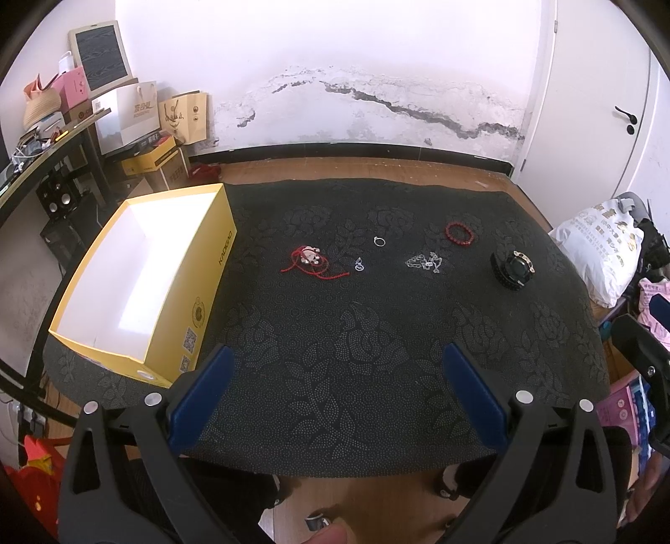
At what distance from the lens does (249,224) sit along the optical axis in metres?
0.477

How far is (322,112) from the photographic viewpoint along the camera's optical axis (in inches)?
55.26

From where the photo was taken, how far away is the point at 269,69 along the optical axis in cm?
115.6

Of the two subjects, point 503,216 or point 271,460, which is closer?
point 271,460

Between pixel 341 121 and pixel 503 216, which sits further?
pixel 341 121

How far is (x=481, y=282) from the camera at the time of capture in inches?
15.27

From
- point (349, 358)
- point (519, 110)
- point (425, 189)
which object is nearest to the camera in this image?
point (349, 358)

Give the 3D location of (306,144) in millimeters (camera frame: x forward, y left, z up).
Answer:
(1561, 190, 847)

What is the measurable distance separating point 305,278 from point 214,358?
298 millimetres

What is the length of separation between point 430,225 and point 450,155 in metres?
1.484

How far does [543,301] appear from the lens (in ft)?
1.173

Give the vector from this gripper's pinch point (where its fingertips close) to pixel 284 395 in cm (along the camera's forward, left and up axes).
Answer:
(14.6, 6.0, -11.2)

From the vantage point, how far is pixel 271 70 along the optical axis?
1.164 meters

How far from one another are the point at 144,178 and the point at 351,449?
1473mm

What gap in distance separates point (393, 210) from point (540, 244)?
1.211 feet

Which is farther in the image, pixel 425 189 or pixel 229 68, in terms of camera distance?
pixel 229 68

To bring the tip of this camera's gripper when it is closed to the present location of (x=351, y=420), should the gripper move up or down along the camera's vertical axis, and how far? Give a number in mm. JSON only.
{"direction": "down", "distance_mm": 135}

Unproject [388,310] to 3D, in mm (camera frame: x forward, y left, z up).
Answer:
(355, -75, -55)

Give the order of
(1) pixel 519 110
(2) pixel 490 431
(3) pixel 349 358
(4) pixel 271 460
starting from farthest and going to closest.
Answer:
(1) pixel 519 110, (3) pixel 349 358, (4) pixel 271 460, (2) pixel 490 431

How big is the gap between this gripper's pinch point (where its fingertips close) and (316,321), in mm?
217

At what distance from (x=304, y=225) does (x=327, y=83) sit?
4.297 feet

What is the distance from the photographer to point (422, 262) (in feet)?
1.359

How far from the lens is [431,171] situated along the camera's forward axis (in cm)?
155.2

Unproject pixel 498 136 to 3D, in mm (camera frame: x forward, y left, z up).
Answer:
(1426, -1200, 998)

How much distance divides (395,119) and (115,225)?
162.1cm

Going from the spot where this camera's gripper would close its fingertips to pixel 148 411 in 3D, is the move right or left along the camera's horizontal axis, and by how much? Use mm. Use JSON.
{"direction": "left", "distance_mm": 59}

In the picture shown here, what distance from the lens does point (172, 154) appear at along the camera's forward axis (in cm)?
115.9
